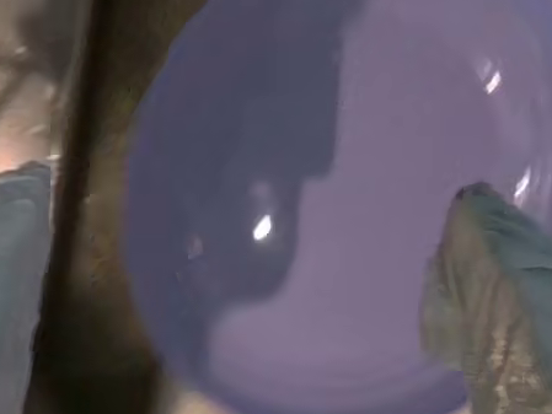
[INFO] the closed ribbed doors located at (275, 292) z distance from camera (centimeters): not in the image
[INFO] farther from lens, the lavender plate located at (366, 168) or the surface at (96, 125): surface at (96, 125)
